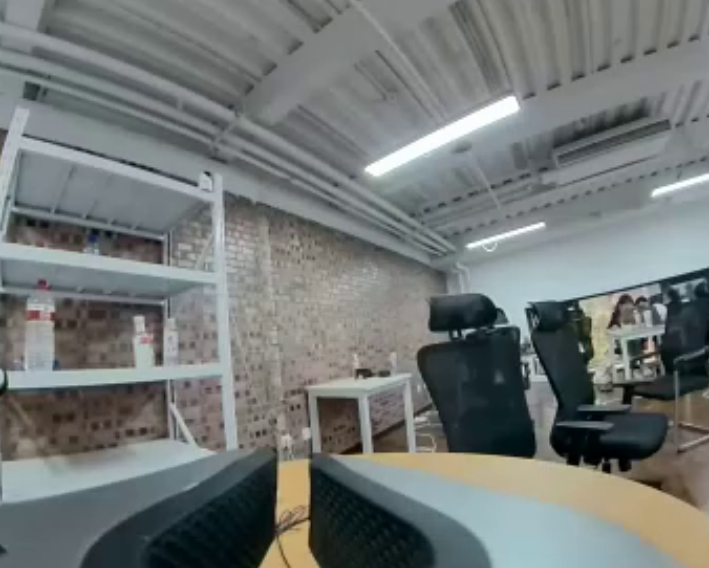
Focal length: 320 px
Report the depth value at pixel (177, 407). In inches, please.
60.2 in or so.
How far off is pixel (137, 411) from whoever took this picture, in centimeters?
Depth: 134.4 cm.
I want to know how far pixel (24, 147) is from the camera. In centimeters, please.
I'd estimate 68.6 cm.
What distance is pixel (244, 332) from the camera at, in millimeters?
Depth: 2036 mm.
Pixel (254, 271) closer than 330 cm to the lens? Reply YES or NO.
YES.
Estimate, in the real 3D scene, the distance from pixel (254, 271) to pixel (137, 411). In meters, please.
It's about 1.238 m.
